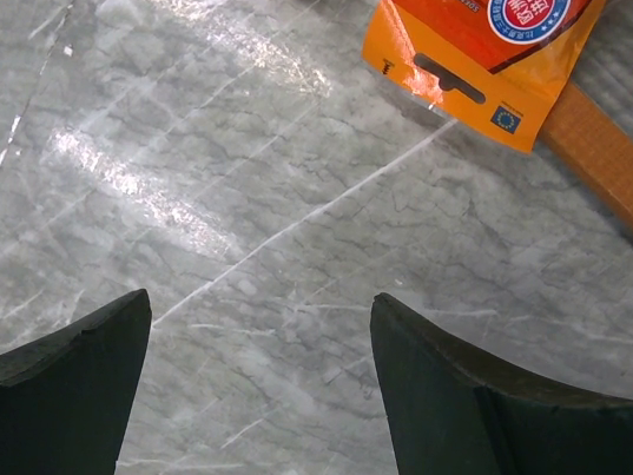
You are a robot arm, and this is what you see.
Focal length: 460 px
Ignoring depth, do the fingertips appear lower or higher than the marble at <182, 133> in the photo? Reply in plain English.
The fingertips are lower in the photo.
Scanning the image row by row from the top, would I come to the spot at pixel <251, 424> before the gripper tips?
No.
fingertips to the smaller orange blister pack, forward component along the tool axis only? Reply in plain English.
8 cm.
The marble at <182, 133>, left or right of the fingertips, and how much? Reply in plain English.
4 cm left, approximately.
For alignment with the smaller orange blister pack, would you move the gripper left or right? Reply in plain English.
Easy: right.
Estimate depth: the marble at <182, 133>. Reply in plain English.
23 cm, roughly.
